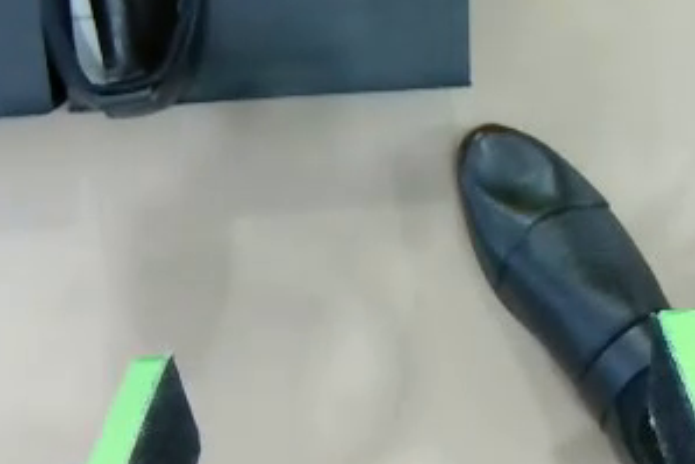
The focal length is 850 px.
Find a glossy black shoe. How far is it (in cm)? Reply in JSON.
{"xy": [558, 259], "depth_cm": 46.9}
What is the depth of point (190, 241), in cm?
48.1
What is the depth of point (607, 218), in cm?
48.8
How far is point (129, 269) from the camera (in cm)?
47.3
